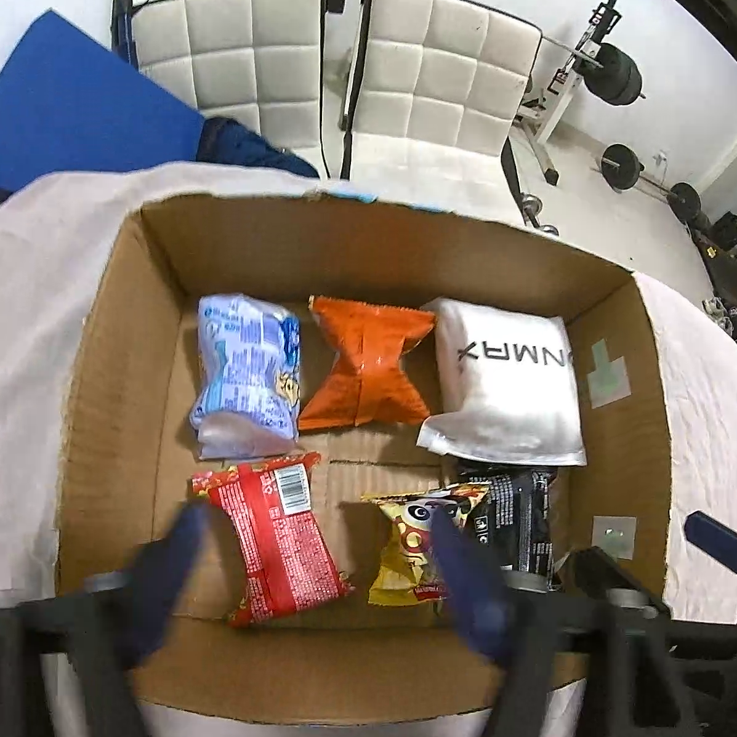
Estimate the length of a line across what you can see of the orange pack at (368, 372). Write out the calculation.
Actual size ≈ 8.0 cm
Edge pixels: (363, 424), (375, 304)
Apparent size = √((375 − 363)² + (424 − 304)²) = 121 px
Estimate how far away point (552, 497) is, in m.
0.253
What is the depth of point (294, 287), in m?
0.259
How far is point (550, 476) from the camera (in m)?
0.233
